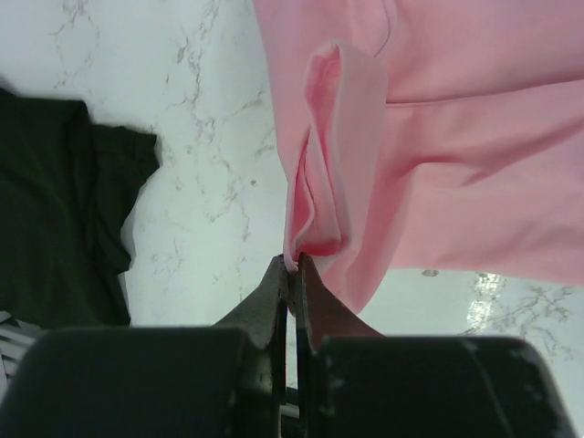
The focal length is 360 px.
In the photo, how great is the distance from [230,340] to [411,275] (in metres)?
0.244

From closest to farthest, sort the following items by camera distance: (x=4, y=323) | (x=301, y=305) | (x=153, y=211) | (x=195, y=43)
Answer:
(x=301, y=305) → (x=195, y=43) → (x=153, y=211) → (x=4, y=323)

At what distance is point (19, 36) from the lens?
0.299 meters

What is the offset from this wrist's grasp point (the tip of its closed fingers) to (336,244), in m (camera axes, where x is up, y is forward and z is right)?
(0.008, 0.019, 0.020)

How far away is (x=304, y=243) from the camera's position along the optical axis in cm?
15.6

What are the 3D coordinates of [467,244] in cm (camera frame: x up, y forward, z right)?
(-1.5, 23.2, 11.1)

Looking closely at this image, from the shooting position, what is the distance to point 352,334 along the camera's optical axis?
0.073 meters

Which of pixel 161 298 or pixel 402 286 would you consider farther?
pixel 161 298

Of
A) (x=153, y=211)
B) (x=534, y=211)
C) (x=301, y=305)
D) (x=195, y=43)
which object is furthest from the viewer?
(x=153, y=211)

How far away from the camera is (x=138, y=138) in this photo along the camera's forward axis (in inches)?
11.17

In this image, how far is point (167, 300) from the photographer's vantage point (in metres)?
0.338

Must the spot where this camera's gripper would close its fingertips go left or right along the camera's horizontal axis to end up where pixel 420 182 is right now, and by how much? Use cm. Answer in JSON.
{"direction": "right", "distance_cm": 7.8}

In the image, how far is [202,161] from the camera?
0.283 meters

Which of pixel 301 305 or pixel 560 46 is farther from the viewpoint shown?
pixel 560 46

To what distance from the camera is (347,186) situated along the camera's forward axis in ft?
0.589

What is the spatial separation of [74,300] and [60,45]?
225 millimetres

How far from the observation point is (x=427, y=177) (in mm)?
221

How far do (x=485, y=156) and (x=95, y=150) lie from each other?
291mm

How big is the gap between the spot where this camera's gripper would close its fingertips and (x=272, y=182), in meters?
0.132

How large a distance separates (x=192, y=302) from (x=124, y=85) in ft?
0.636

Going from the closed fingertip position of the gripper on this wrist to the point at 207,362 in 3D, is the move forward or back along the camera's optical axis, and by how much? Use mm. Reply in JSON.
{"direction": "back", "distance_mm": 117}

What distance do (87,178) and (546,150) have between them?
0.326 m

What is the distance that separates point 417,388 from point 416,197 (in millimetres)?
208

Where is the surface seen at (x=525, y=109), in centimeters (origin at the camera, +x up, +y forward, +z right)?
(6.2, 19.8, 12.8)

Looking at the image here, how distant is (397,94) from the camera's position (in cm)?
21.7

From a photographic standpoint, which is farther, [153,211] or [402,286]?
[153,211]

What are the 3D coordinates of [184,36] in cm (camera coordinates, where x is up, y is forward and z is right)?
(13.4, 25.7, -8.1)
